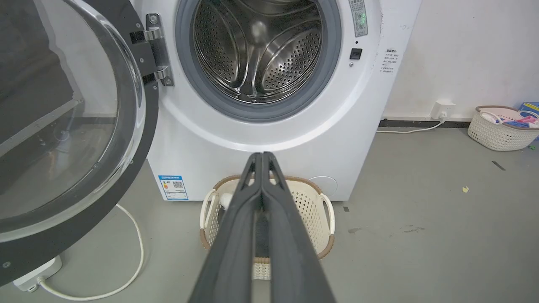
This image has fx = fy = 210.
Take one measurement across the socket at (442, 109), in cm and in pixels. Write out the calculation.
True size ≈ 11.9 cm
Endpoints: (438, 119), (447, 99)
Size in the image = √((447 − 438)² + (119 − 99)²) = 22 px
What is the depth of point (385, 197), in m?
0.733
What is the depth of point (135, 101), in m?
0.307
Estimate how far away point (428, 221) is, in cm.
65.0
